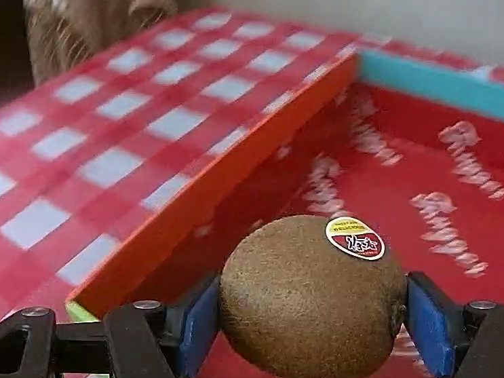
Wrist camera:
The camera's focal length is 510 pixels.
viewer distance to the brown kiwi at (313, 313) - 118 mm
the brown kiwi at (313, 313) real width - 49 mm
